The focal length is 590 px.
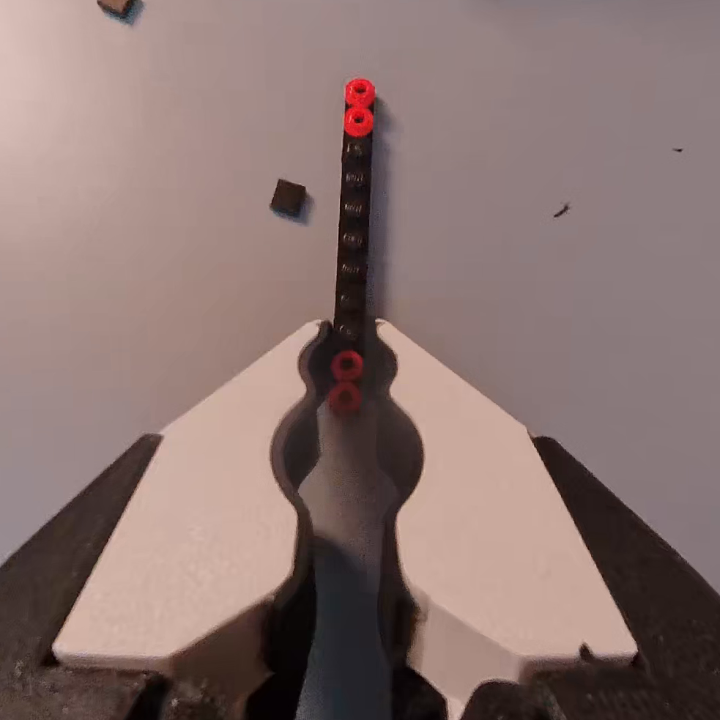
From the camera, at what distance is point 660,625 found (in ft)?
0.220

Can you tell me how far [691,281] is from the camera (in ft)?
0.541

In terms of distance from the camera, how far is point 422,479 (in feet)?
0.285

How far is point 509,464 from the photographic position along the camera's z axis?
3.57 inches

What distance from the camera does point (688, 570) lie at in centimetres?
7.3

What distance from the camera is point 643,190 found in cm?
16.7

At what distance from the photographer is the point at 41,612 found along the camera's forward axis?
0.218ft

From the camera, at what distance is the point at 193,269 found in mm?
156

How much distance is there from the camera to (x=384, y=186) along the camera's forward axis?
0.534 ft
